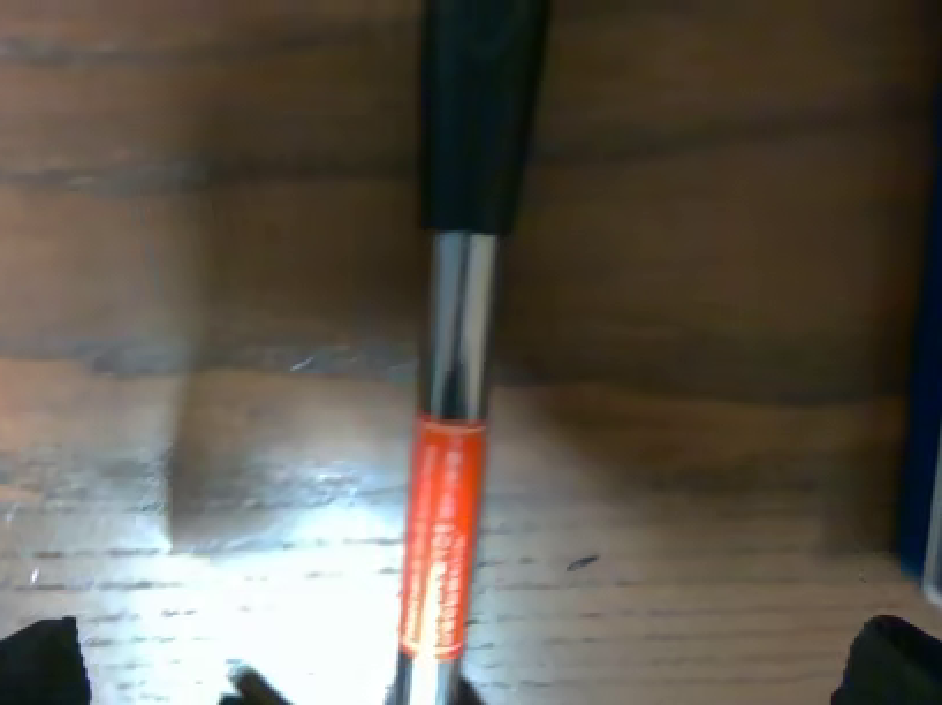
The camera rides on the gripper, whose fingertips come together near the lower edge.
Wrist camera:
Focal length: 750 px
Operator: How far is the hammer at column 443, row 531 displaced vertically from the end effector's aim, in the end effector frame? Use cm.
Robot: 1.4 centimetres up.
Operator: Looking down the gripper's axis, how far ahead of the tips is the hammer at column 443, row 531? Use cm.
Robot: 1.4 centimetres.
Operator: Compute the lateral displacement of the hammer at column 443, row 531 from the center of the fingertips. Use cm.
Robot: 0.3 centimetres right.
